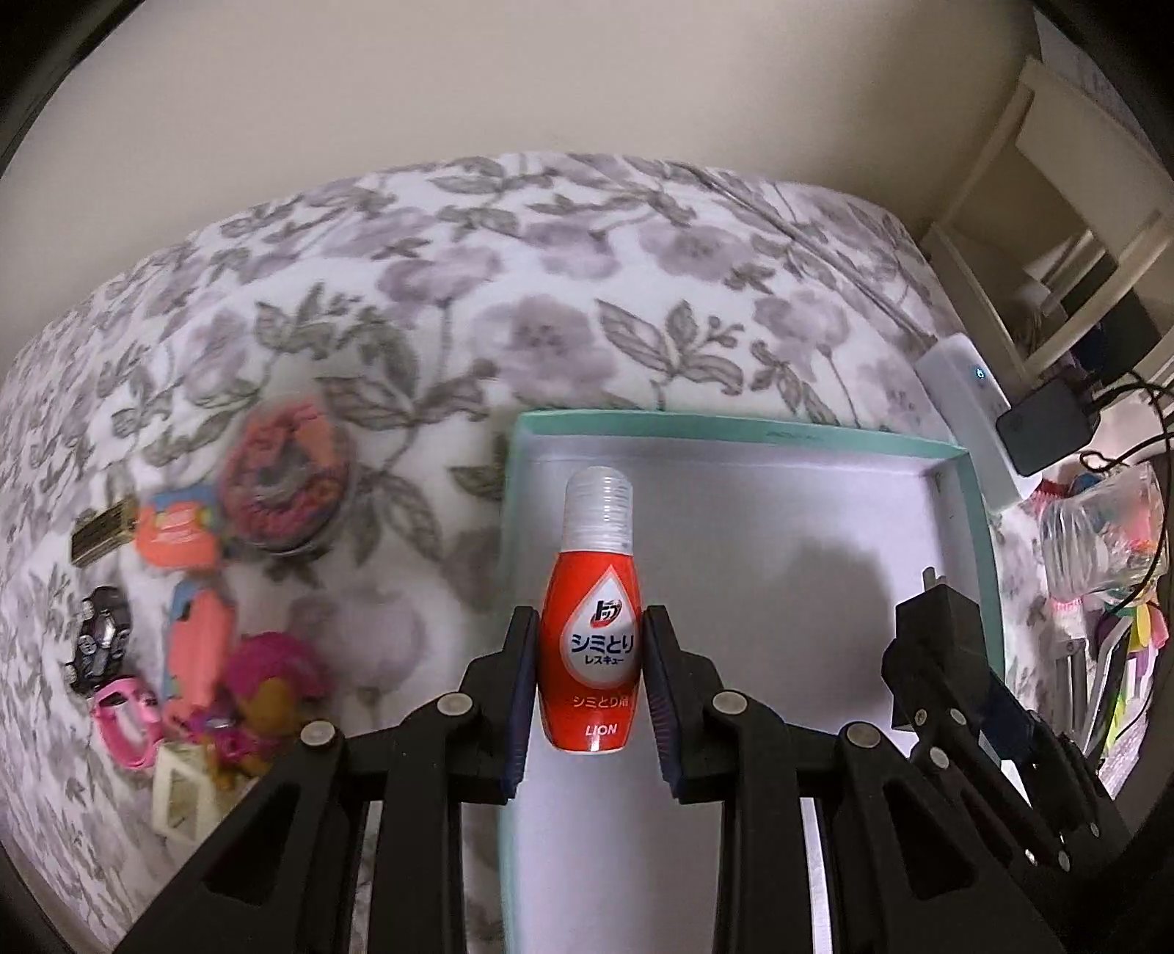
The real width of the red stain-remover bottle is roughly 25 mm.
